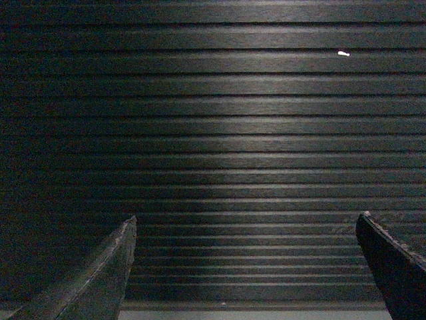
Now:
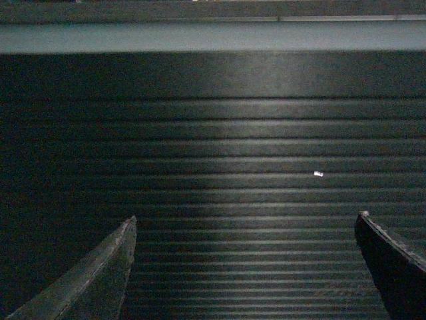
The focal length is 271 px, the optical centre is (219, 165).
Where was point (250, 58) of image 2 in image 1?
out of view
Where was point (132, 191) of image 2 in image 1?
[131, 140]
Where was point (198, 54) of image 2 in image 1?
out of view
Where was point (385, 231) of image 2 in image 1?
on the gripper
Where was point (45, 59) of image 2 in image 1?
out of view
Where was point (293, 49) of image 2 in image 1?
out of view
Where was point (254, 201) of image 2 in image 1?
[258, 152]
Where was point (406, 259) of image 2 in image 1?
on the gripper
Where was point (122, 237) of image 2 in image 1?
on the gripper
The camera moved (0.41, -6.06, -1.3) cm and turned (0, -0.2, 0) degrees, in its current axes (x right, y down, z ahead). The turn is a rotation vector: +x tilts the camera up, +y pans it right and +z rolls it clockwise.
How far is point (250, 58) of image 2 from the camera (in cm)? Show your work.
In image 1: out of view, so can't triangulate
Depth by eye ≈ 24.9 cm
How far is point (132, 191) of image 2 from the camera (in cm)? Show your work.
In image 1: (131, 140)
Lens distortion: small
Corrected for the turn = (131, 140) rotated by (0, 0.2, 0) degrees = (132, 140)
Parallax in y = 140 − 191 = -51 px
Pixels from centre = 140 − 165 = -25 px
Depth = (focal length × move down − pixels from centre × move ahead) ÷ parallax = (271 × (-6.06) − (-25) × (-1.3)) ÷ (-51) = (-1642.26 − 32.5) ÷ (-51) = -1674.76 ÷ (-51) = 32.8 cm
